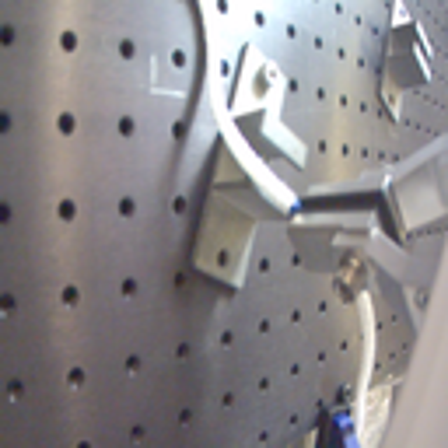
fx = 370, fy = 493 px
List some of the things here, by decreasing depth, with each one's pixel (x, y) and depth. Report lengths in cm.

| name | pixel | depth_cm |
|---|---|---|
| metal bracket | [407, 57] | 24.9 |
| metal bracket | [232, 211] | 17.0 |

